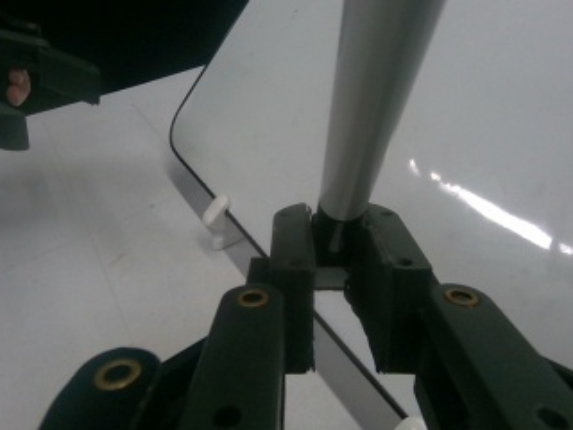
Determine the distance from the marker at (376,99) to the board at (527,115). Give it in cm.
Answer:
12.8 cm
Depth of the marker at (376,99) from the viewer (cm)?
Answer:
5.9 cm
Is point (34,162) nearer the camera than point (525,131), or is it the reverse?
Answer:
Point (525,131)
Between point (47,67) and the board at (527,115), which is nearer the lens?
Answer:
The board at (527,115)
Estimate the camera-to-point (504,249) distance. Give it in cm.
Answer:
14.5 cm
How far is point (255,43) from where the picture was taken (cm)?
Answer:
29.0 cm
